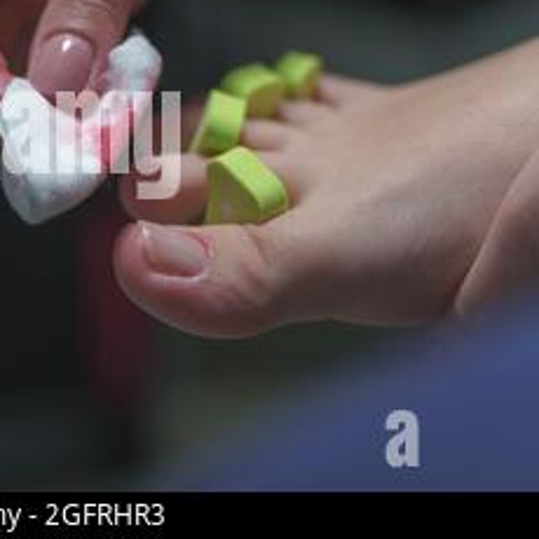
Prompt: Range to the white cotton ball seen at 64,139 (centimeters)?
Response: 47.9

